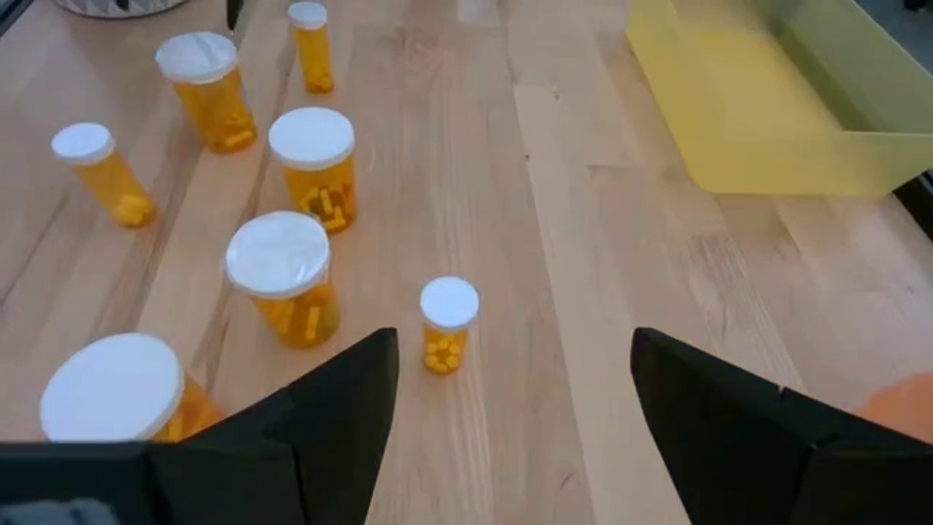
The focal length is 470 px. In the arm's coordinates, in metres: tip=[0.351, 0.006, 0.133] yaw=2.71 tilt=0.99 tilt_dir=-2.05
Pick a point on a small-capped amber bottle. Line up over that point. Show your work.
Small-capped amber bottle: at (446, 324)
Spot straight below the gripper: (467, 481)
Offset right in the image: about -0.014 m
Offset up in the image: about 0.051 m
Image right, in the arm's axes = (cos(yaw), sin(yaw)) = (cos(2.71), sin(2.71)) = (-0.908, 0.418)
Image up, in the arm's axes = (-sin(yaw), cos(yaw)) = (-0.418, -0.908)
Move = offset right * image right + offset up * image up = -0.014 * (-0.908, 0.418) + 0.051 * (-0.418, -0.908) = (-0.009, -0.052) m
Target = tip + move = (0.351, 0.006) + (-0.009, -0.052) = (0.342, -0.046) m
Distance to move = sqrt((-0.009)^2 + (-0.052)^2) = 0.053 m
Lined up before moving (within 0.02 m)? 0.053 >= 0.02, so no
